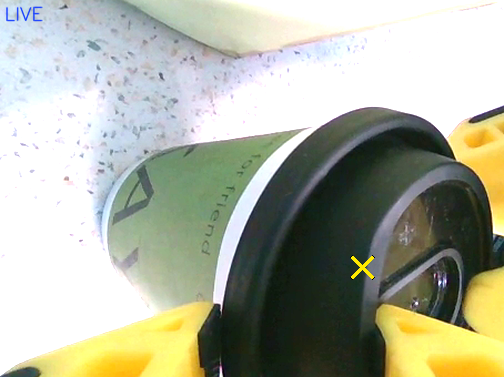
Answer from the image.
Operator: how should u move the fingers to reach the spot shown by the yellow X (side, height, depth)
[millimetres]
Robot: Go 13 mm right, 22 mm up and 7 mm back.
